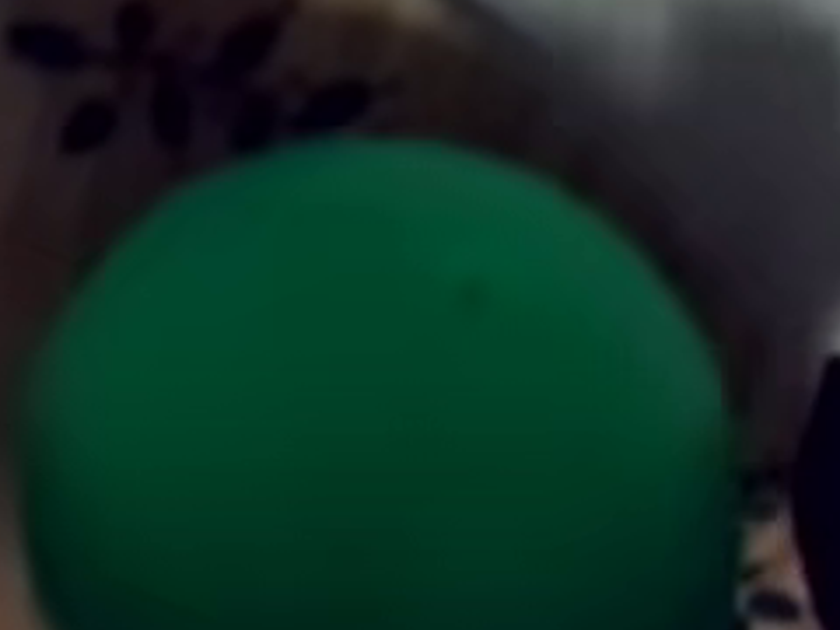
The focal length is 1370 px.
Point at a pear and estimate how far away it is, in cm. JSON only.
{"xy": [383, 456], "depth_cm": 9.4}
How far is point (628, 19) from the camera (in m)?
0.151
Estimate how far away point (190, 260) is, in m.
0.104
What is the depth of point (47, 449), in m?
0.104
